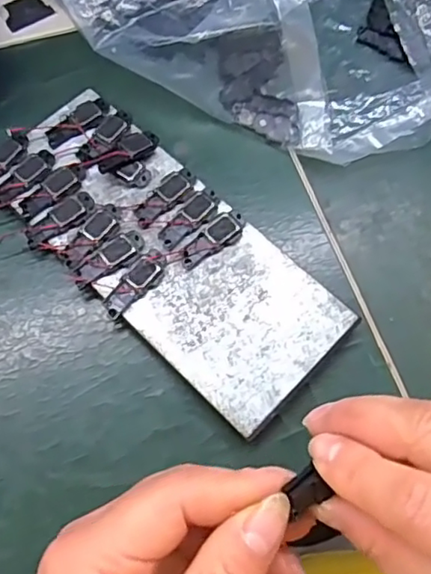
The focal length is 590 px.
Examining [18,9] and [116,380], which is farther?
[18,9]

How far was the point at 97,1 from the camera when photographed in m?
0.331

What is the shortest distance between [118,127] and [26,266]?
0.296ft

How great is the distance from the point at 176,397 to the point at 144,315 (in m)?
0.042

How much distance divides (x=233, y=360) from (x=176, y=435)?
0.043 meters

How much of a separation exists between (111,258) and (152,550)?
0.487ft

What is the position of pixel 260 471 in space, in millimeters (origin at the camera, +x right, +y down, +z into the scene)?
(15, 61, 199)

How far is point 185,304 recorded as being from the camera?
28.9 cm

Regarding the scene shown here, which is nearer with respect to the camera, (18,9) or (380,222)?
(380,222)

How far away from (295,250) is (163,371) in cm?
9.3

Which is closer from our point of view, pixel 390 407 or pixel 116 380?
pixel 390 407

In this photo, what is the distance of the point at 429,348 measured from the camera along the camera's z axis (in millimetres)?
294

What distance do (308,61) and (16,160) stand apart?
16.3 centimetres

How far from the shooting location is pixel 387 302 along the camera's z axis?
302 mm

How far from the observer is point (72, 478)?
268mm

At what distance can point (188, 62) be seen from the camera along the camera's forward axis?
34.6cm

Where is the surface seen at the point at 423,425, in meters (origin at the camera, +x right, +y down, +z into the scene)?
(0.064, 0.043, 0.184)

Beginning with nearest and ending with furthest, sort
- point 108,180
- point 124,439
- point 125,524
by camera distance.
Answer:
point 125,524 → point 124,439 → point 108,180

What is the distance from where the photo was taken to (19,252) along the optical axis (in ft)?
1.003

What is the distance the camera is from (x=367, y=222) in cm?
31.8

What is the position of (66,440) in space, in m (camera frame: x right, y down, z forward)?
(-0.068, 0.070, 0.274)

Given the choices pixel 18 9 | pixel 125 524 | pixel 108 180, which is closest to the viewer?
pixel 125 524

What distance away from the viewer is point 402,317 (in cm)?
29.9
